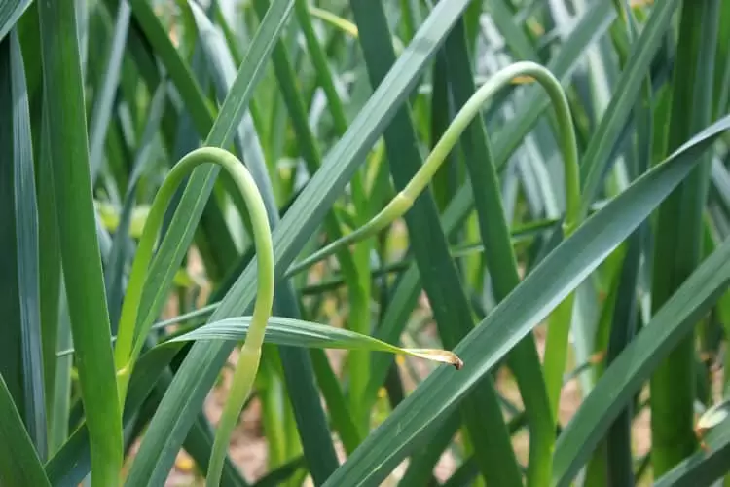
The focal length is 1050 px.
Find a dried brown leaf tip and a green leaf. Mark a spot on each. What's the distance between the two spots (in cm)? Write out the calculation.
Dried brown leaf tip: pixel (437, 355), depth ≈ 40.8 cm
Green leaf: pixel (26, 251), depth ≈ 48.1 cm
Gap in the image plane ≈ 18.8 cm
Depth gap = 48.1 − 40.8 = 7.3 cm
Distance = √(gap in the image plane² + depth gap²) = √(18.8² + 7.3²) = 20.2 cm
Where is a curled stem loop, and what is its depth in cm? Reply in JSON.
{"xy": [453, 140], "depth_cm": 41.1}
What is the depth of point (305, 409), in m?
0.553
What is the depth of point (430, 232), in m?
0.522
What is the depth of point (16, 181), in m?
0.476
